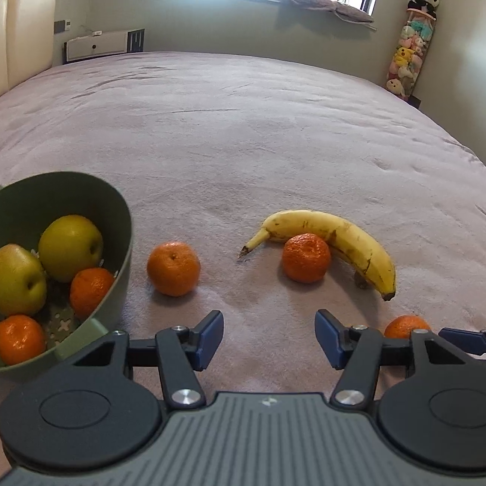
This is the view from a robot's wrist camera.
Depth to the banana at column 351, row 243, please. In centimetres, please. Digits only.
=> 26.0
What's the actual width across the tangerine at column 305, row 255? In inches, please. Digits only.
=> 1.8
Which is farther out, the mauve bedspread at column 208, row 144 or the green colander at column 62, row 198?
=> mauve bedspread
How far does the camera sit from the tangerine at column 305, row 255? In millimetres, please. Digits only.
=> 251
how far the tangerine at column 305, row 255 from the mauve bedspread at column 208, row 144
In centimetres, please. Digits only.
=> 28.1
